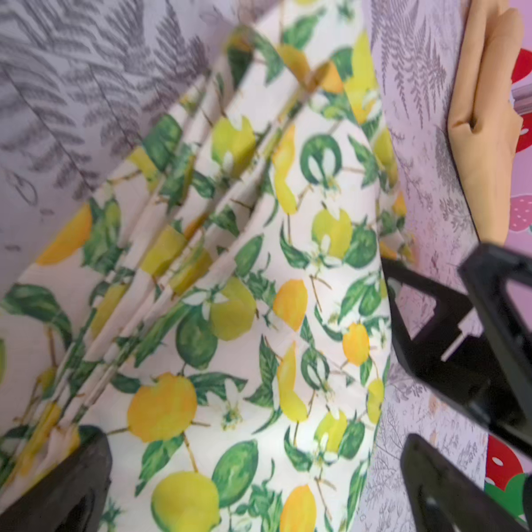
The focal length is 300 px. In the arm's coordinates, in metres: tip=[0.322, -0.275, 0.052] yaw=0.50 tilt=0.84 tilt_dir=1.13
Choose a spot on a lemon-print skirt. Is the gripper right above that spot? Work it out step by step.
Lemon-print skirt: pixel (191, 329)
Going straight down, the gripper lands at: (226, 422)
Offset right in the image ≈ -0.013 m
Offset up in the image ≈ 0.033 m
Image right, in the arm's axes = (cos(yaw), sin(yaw)) = (cos(0.50), sin(0.50)) = (0.878, 0.479)
Image up, in the arm's axes = (-sin(yaw), cos(yaw)) = (-0.479, 0.878)
Move = offset right × image right + offset up × image up = -0.013 × (0.878, 0.479) + 0.033 × (-0.479, 0.878) = (-0.027, 0.023) m
New position = tip + move = (0.322, -0.275) + (-0.027, 0.023) = (0.295, -0.252) m
Distance to move = √((-0.027)² + 0.023²) = 0.035 m
Lined up (within 0.02 m)? 0.035 ≥ 0.02, so no
